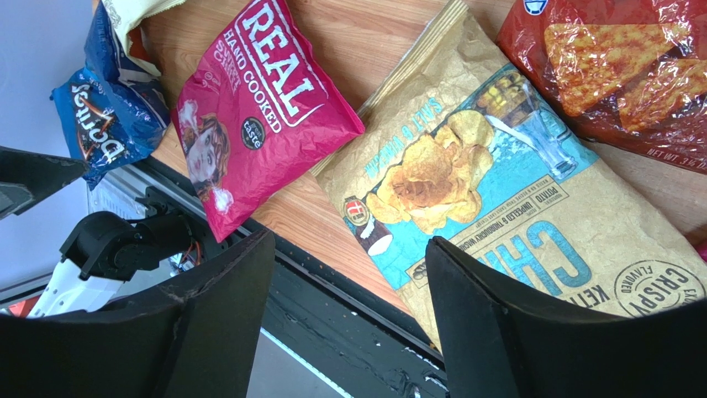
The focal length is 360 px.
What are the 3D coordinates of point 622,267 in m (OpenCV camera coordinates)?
(0.188, 0.048, 0.241)

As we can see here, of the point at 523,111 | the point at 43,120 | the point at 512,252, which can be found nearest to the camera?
the point at 523,111

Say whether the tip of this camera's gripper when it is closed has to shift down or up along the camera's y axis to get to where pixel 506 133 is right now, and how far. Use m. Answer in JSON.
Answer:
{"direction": "up", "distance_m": 0.063}

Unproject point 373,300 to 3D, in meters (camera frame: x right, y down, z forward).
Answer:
(0.029, 0.119, 0.413)

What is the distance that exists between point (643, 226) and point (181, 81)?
520 millimetres

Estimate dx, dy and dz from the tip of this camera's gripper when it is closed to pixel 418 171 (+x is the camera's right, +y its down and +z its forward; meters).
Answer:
(0.059, -0.040, 0.149)

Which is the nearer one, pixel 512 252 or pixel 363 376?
pixel 512 252

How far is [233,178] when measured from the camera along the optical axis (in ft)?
1.28

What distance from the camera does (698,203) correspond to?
9.36 inches

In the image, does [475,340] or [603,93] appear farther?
[603,93]

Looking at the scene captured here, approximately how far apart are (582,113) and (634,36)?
0.05 meters

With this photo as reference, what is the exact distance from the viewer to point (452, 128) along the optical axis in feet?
0.89

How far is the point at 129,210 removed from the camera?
0.64m

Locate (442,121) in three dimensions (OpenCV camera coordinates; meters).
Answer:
(0.072, -0.059, 0.275)

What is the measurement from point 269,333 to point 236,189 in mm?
233

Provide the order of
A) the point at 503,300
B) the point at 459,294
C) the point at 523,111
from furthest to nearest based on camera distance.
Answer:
the point at 523,111
the point at 459,294
the point at 503,300

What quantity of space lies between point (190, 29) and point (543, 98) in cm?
41.9

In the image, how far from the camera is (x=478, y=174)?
275mm

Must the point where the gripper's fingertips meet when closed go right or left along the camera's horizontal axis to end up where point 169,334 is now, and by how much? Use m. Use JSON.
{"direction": "left", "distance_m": 0.033}

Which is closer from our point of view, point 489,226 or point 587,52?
point 587,52

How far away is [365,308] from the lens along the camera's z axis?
0.43 meters

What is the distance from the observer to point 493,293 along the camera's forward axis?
3.28 inches

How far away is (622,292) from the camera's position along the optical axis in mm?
244

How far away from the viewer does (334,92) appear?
1.092 ft

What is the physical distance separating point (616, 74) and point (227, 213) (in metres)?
0.38

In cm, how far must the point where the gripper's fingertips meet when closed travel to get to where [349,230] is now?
24.7

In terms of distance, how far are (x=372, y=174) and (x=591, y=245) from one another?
0.582 ft
